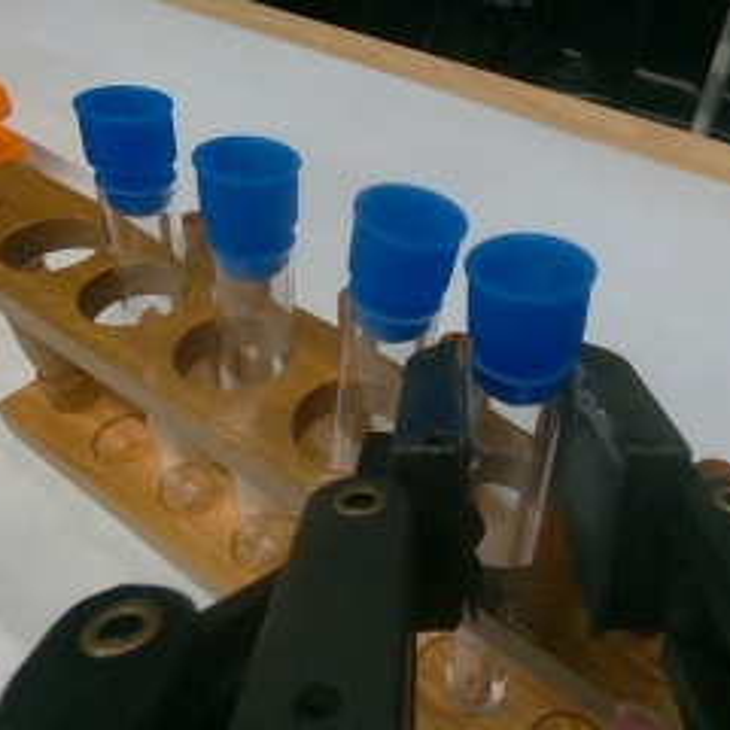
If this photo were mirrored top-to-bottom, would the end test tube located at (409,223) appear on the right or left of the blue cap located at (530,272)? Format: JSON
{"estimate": "left"}
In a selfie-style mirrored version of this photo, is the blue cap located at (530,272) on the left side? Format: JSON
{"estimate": "yes"}
